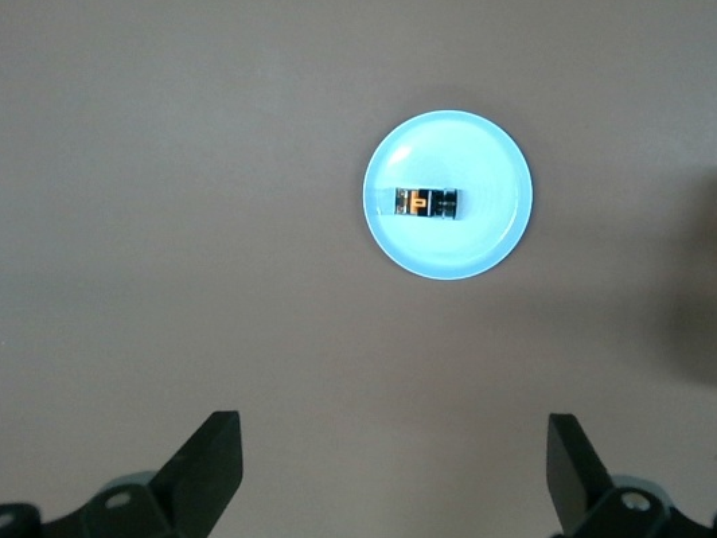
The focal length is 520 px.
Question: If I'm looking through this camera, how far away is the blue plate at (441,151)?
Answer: 58.2 centimetres.

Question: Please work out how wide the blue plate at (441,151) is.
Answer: 18.7 centimetres.

